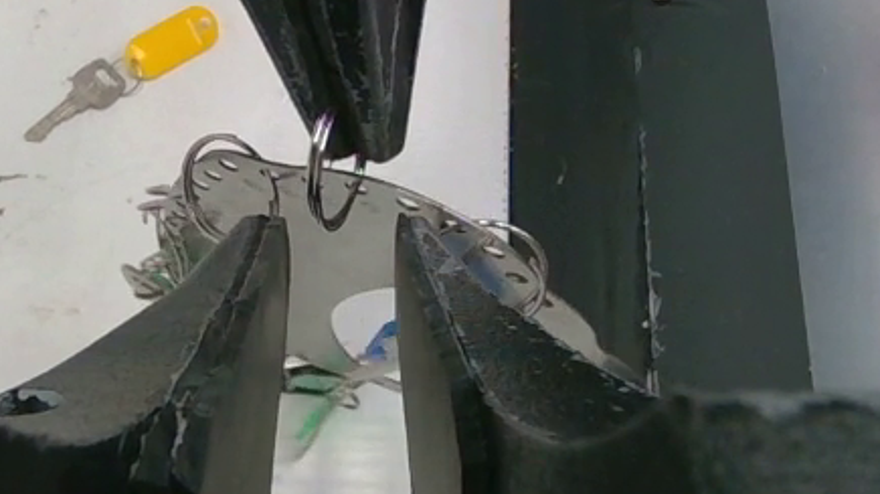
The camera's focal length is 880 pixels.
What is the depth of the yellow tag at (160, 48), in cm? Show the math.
Real span ≈ 4.5 cm
Edges: (130, 66), (215, 18)
Span in pixels = √((215 - 130)² + (66 - 18)²) = 98 px
Distance = focal length × real span / span in pixels = 880 × 4.5 / 98 = 40.4 cm
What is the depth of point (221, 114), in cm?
39.7
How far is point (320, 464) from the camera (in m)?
0.34
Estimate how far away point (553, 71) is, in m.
0.41
